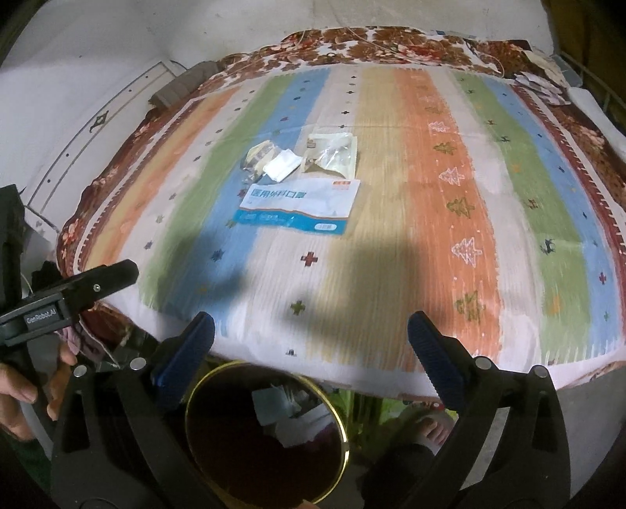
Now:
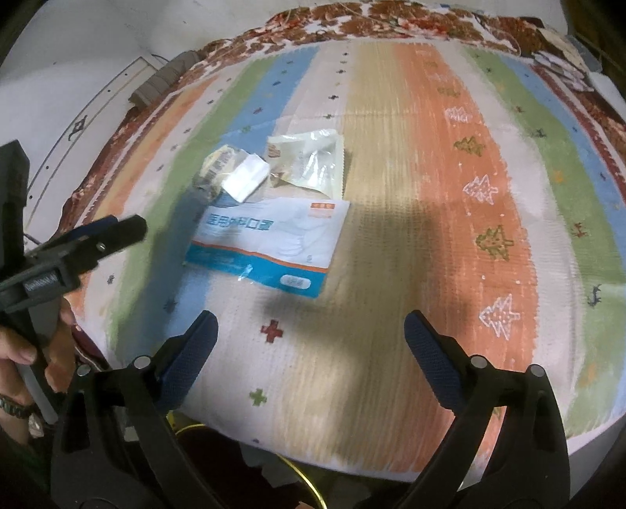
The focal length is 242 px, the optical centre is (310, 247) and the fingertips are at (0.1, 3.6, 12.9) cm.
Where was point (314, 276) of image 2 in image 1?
[338, 222]
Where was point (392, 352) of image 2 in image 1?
[393, 267]
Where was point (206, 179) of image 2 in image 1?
[250, 164]
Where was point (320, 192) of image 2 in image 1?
[340, 173]
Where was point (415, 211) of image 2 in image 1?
[404, 187]
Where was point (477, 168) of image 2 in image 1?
[449, 163]
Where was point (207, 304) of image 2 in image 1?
[255, 247]
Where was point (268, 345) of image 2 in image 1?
[307, 268]
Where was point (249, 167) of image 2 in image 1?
[284, 158]
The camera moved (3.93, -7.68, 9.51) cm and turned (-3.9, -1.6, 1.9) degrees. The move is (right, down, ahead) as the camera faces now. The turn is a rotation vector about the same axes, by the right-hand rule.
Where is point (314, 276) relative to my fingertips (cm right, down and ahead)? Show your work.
Same point in image 1: (338, 222)
Lens distortion: small
With the camera's turn undone = (338, 222) rotated by (3.9, 1.6, -1.9) degrees = (344, 204)
Disparity in y = 204 − 276 = -72 px
Pixels from centre = 204 − 247 = -43 px
Depth = (focal length × move down − pixels from centre × move ahead) ÷ disparity = (242 × (-7.68) − (-43) × 9.51) ÷ (-72) = (-1858.56 − (-408.93)) ÷ (-72) = -1449.63 ÷ (-72) = 20.1 cm
Right of the camera = (x − centre x) × depth ÷ focal length = (314 − 310) × 20.1 ÷ 242 = 0.3 cm
Down from the camera = (y − centre y) × depth ÷ focal length = (276 − 247) × 20.1 ÷ 242 = 2.4 cm
Offset = (right, down, depth) − fingertips = (0.3, 2.4, 20.1) − (0.1, 3.6, 12.9) = (0.2, -1.2, 7.2) cm
Between the fingers? no
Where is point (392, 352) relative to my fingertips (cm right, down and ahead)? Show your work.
Same point in image 1: (393, 267)
Lens distortion: too large to triangulate
Depth by eye ≈ 16.3 cm
Right of the camera ≈ 6.2 cm
Down from the camera ≈ 7.9 cm
Offset = (right, down, depth) − fingertips = (6.2, 7.9, 16.3) − (0.1, 3.6, 12.9) = (6.1, 4.3, 3.4) cm
Between the fingers? no
